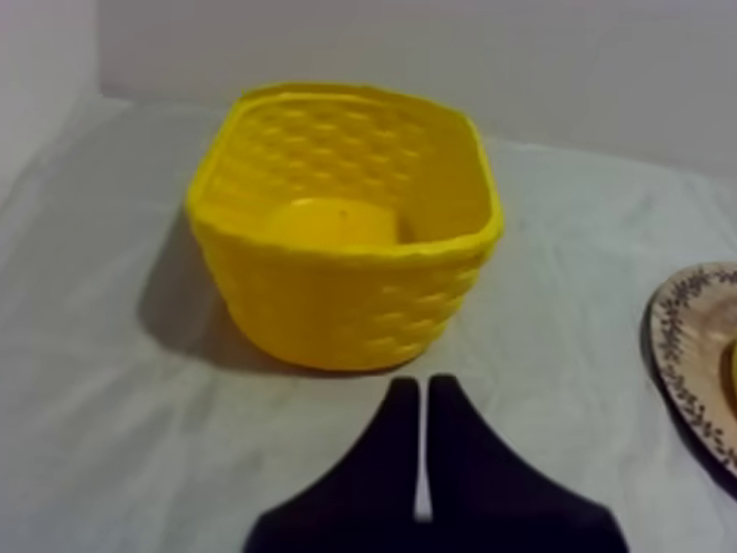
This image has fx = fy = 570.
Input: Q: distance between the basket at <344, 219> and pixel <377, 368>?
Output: ~7.0 inches
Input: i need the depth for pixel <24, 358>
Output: ~13.7 inches
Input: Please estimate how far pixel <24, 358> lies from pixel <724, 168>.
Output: ~34.2 inches
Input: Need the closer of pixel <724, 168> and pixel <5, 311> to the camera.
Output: pixel <5, 311>
